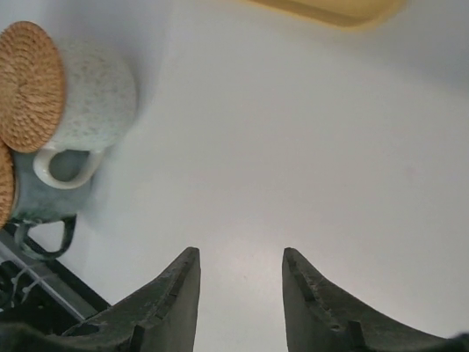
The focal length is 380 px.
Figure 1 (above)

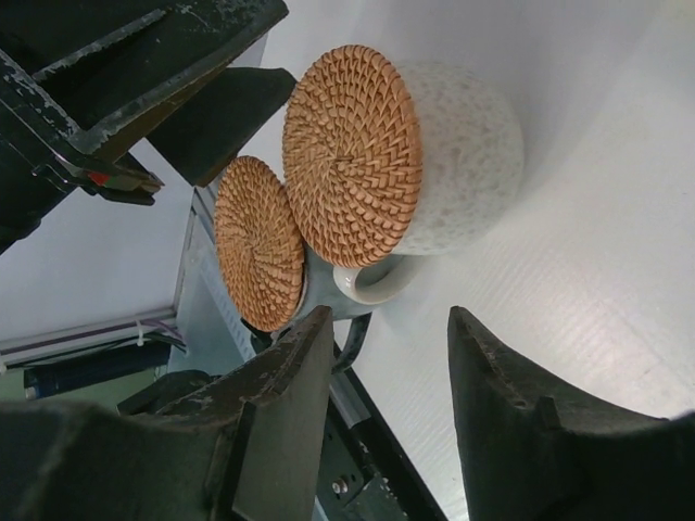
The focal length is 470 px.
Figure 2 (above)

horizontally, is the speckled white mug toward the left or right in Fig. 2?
right

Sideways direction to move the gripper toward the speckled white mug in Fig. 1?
left

